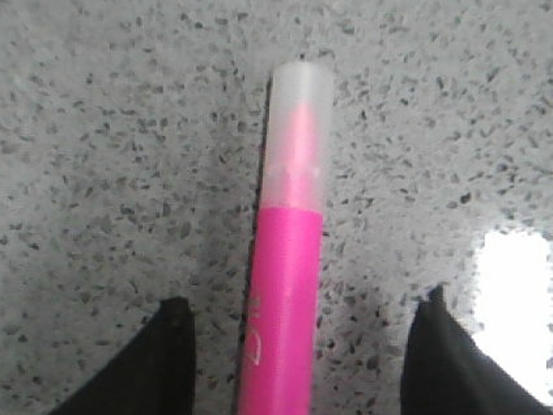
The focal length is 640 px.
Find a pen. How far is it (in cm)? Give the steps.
Location: (283, 333)
Opposite edges: (248, 280), (318, 285)
Size in the image = √((318 − 248)² + (285 − 280)²) = 70 px
Physical size ≈ 1.6 cm
Depth = focal length × physical size ÷ size in the image = 640 × 1.6 ÷ 70 = 14.6 cm
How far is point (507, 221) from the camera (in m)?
0.153
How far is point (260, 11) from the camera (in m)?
0.170
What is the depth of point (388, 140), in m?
0.160
